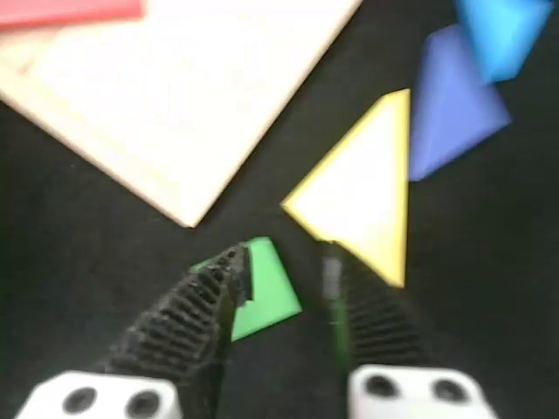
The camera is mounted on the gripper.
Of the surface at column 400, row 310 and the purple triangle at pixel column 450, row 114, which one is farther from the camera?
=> purple triangle at pixel column 450, row 114
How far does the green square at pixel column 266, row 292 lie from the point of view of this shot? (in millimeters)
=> 174
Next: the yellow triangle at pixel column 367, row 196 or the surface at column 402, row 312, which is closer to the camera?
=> surface at column 402, row 312
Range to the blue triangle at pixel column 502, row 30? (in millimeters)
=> 177
